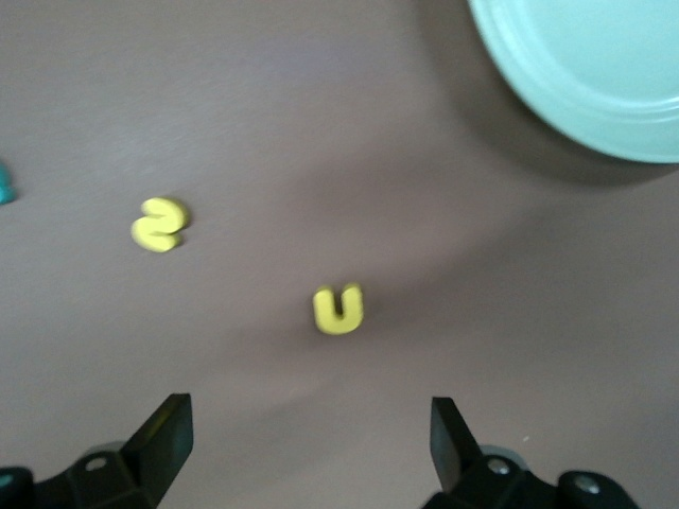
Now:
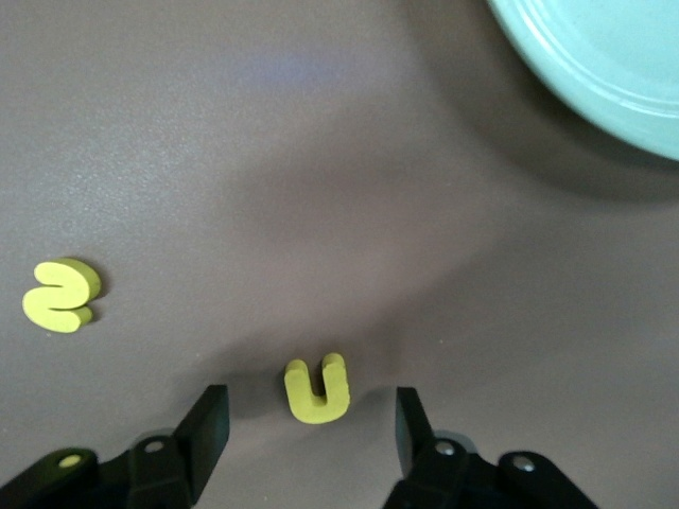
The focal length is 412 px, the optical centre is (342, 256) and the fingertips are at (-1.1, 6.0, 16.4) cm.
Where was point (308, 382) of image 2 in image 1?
[331, 302]
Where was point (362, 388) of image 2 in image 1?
[373, 311]
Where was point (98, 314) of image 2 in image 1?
[183, 240]
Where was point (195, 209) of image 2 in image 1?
[259, 169]
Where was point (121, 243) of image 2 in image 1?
[203, 189]
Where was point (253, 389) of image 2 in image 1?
[289, 305]
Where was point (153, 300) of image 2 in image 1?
[224, 233]
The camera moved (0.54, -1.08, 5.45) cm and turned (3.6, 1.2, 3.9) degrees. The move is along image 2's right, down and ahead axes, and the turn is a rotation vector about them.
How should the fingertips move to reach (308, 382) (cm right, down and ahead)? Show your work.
Same point in image 1: (331, 302)
Lens distortion: small
Without the rotation = (331, 302) rotated by (-3.6, -1.2, -3.9) degrees = (326, 329)
Disparity in y = 329 - 382 = -53 px
Pixels from centre = 329 - 256 = 73 px
Depth = (focal length * move down - pixels from centre * move ahead) / disparity = (412 * (-1.08) - 73 * 5.45) / (-53) = (-444.96 - 397.85) / (-53) = -842.81 / (-53) = 15.9 cm
Right of the camera = (x - centre x) * depth / focal length = (308 - 342) * 15.9 / 412 = -1.3 cm
Down from the camera = (y - centre y) * depth / focal length = (382 - 256) * 15.9 / 412 = 4.9 cm
Offset = (right, down, depth) - fingertips = (-1.3, 4.9, 15.9) - (-1.1, 6.0, 16.4) = (-0.2, -1.1, -0.5) cm
Between the fingers? maybe
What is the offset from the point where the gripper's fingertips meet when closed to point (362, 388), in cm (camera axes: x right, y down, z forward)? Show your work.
Same point in image 1: (373, 311)
Lens distortion: small
Without the rotation = (373, 311) rotated by (-3.6, -1.2, -3.9) degrees = (369, 336)
Disparity in y = 336 - 388 = -52 px
Pixels from centre = 336 - 256 = 80 px
Depth = (focal length * move down - pixels from centre * move ahead) / disparity = (412 * (-1.08) - 80 * 5.45) / (-52) = (-444.96 - 436) / (-52) = -880.96 / (-52) = 16.9 cm
Right of the camera = (x - centre x) * depth / focal length = (362 - 342) * 16.9 / 412 = 0.8 cm
Down from the camera = (y - centre y) * depth / focal length = (388 - 256) * 16.9 / 412 = 5.4 cm
Offset = (right, down, depth) - fingertips = (0.8, 5.4, 16.9) - (-1.1, 6.0, 16.4) = (1.9, -0.6, 0.5) cm
Between the fingers? maybe
